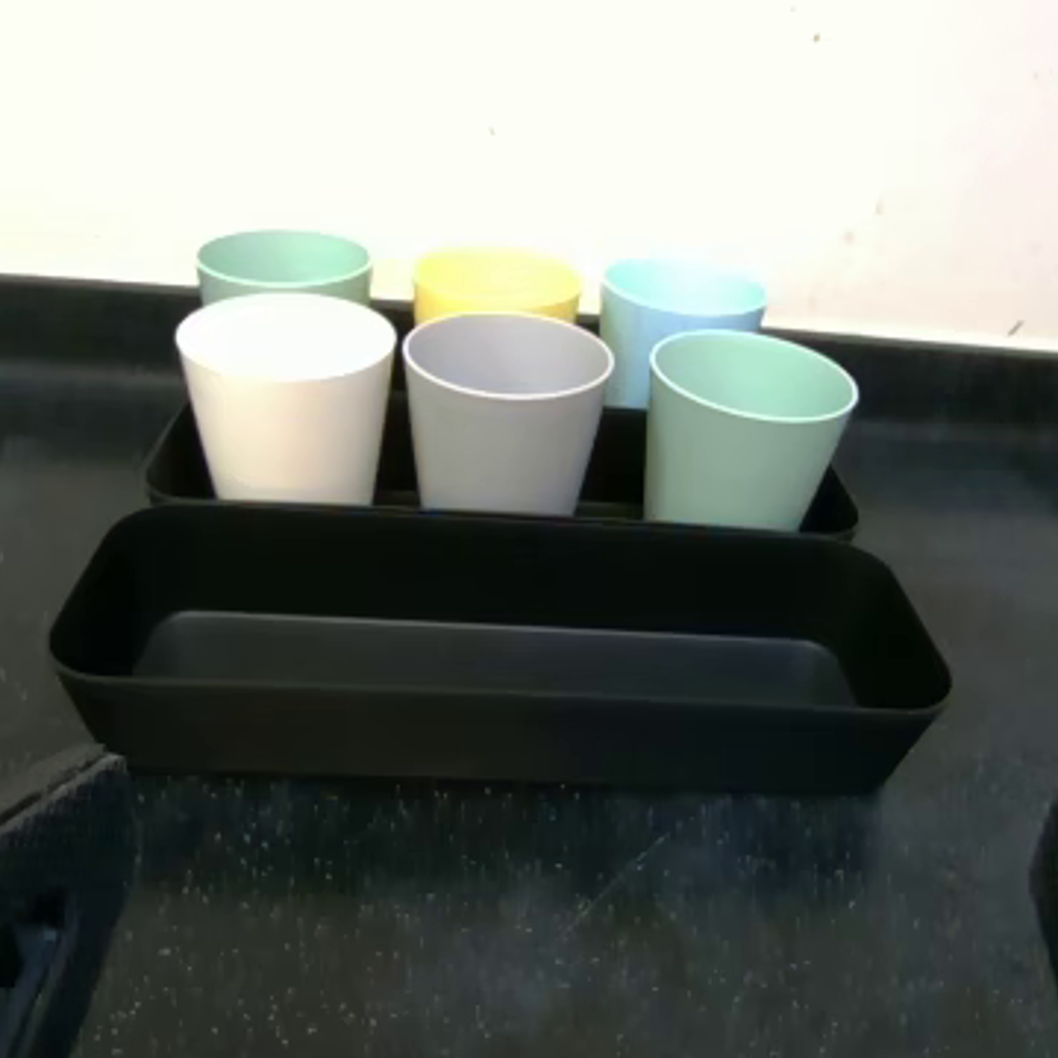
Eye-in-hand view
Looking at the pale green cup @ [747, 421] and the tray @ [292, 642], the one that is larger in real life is the tray.
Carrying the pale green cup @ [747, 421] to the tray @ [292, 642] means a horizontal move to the left in the frame.
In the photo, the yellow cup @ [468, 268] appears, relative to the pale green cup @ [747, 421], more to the left.
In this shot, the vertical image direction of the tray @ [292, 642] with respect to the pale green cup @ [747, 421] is down.
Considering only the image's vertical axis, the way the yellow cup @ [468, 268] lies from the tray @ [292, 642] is up.
